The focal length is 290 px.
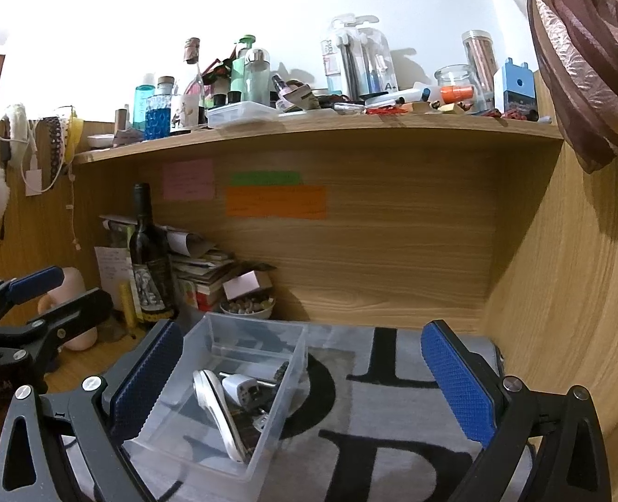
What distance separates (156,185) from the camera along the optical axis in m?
0.603

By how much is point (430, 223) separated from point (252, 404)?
1.316ft

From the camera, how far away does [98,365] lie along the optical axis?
1.205ft

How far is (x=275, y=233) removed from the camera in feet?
1.821

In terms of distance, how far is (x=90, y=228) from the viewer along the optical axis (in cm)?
46.5

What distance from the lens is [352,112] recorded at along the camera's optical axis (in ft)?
0.883

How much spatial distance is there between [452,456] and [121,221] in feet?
2.155

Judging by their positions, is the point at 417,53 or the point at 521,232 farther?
the point at 417,53

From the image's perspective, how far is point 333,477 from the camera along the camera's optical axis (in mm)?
225

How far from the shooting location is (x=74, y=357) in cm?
37.0

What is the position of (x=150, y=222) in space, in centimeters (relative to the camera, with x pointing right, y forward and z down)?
(-27.0, 43.2, -4.7)

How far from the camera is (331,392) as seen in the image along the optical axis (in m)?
0.362

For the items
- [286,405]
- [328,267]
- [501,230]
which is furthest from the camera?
[328,267]

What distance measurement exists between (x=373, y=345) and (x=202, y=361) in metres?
0.281

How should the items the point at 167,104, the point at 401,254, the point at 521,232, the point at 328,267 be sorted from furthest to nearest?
1. the point at 328,267
2. the point at 401,254
3. the point at 167,104
4. the point at 521,232

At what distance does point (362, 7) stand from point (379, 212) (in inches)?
16.62

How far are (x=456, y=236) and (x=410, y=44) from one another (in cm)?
37.1

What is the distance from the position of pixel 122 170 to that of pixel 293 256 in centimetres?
44.9

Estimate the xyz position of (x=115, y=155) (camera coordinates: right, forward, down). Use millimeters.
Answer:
(-305, 356, -150)

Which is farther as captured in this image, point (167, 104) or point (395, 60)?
point (395, 60)

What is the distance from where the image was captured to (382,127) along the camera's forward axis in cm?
26.1

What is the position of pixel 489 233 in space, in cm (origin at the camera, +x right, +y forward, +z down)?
(32.5, 44.0, -3.0)

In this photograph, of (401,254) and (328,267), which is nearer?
(401,254)
